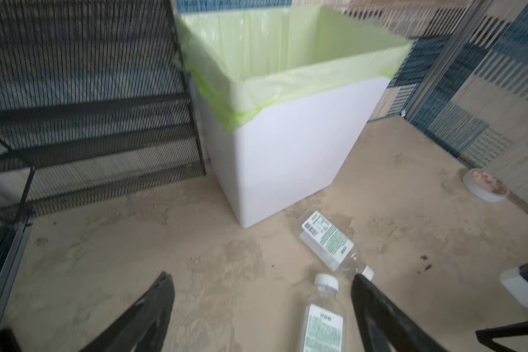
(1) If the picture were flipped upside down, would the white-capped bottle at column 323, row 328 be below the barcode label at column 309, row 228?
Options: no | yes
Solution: no
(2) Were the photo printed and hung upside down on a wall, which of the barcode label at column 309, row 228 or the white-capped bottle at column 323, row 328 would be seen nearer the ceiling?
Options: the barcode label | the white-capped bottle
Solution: the white-capped bottle
